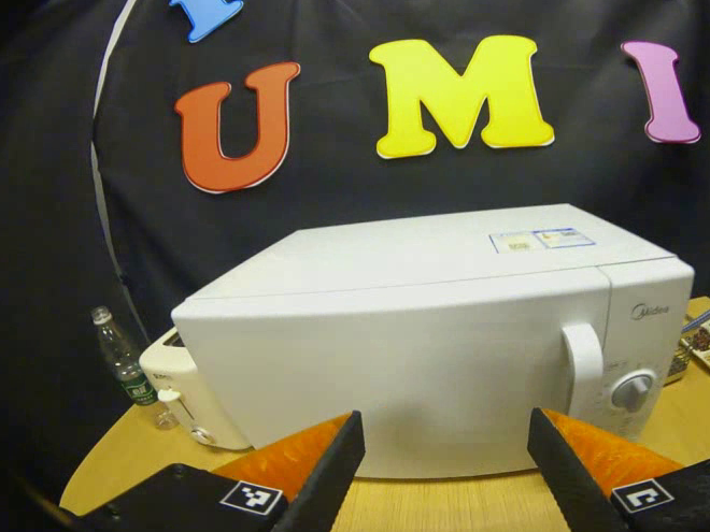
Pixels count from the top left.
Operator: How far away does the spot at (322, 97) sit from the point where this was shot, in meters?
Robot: 0.614m.
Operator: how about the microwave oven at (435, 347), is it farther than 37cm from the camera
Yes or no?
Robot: No.
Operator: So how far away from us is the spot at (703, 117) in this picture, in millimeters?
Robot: 388mm.
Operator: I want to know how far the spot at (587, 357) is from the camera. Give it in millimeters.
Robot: 165mm.
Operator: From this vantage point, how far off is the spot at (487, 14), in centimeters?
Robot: 50.1cm.
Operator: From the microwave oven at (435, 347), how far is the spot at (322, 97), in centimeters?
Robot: 61.0cm.
